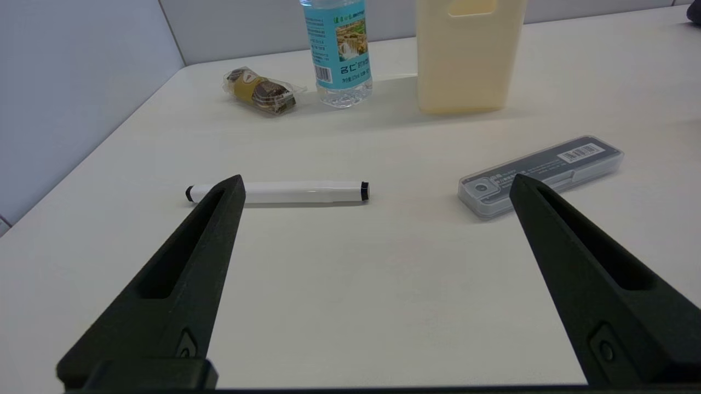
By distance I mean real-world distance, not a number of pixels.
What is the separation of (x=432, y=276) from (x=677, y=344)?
0.155 metres

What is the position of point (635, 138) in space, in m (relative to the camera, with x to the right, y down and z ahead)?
(0.239, -0.055, 0.300)

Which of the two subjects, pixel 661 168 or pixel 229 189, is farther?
pixel 661 168

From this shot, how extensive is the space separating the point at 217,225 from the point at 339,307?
128mm

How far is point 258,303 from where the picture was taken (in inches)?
8.50

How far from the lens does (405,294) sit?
20.9 cm

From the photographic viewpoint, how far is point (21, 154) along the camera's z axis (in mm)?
329

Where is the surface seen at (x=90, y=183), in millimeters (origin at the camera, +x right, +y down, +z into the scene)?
(-266, -18, 351)

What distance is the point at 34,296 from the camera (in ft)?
0.796

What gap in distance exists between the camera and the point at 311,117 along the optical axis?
402 mm

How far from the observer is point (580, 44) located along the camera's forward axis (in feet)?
1.577

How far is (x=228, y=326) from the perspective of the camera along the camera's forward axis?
206mm

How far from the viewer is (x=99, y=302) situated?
23.1 cm

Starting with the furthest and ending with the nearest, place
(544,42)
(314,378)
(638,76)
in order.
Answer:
(544,42)
(638,76)
(314,378)

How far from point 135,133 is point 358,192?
32.3cm

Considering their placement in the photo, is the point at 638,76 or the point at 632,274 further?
the point at 638,76

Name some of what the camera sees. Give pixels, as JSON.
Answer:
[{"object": "soda water", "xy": [339, 52]}]

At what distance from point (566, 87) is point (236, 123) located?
37.5 cm
